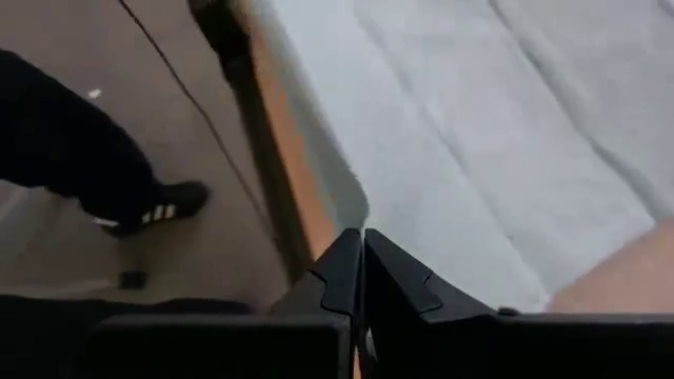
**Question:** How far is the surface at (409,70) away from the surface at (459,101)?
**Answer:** Roughly 1.7in

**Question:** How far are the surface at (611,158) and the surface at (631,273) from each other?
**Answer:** Roughly 2.9in

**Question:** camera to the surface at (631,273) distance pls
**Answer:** Roughly 7.9in

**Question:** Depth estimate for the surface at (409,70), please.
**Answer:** Roughly 9.9in

